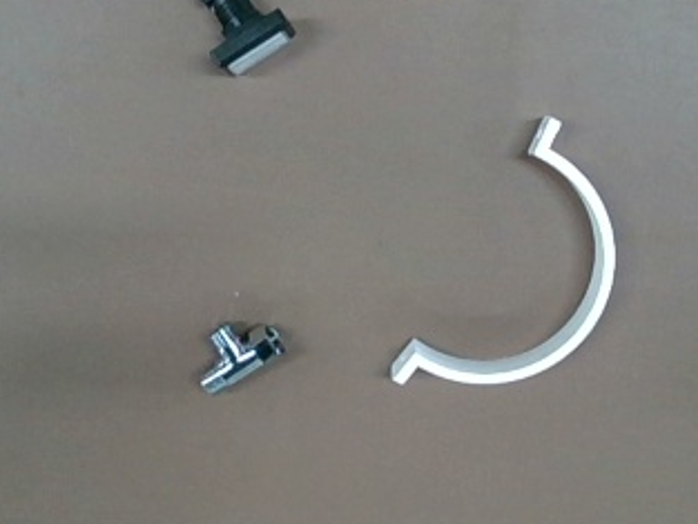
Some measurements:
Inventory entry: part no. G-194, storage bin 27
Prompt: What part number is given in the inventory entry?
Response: G-194

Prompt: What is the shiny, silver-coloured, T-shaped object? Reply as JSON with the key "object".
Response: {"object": "metal pipe fitting"}

Prompt: Quick one: depth of the spot near column 244, row 25? Tell me briefly.
Response: 0.514m, roughly.

Prompt: How far is the white curved strip near column 592, row 302 from where the picture was taken? Answer in a sentence.
Response: The depth is 0.551m.

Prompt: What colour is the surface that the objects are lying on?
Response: Brownish grey

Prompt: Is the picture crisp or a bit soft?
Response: A bit soft

